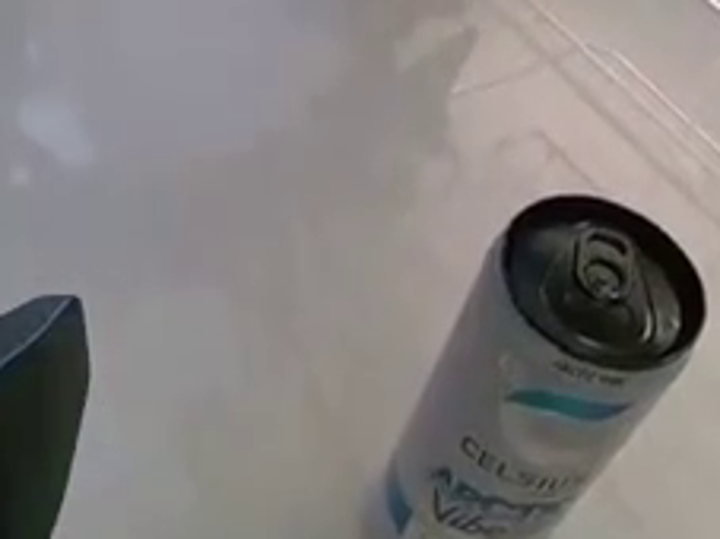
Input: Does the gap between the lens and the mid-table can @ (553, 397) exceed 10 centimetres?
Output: Yes
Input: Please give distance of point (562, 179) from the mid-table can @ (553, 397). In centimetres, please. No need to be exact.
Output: 27 centimetres
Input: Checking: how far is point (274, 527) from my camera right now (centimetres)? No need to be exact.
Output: 38 centimetres
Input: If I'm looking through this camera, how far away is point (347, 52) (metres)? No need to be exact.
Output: 0.54 metres
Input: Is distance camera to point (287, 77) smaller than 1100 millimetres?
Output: Yes
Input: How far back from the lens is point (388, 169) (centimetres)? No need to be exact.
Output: 49 centimetres
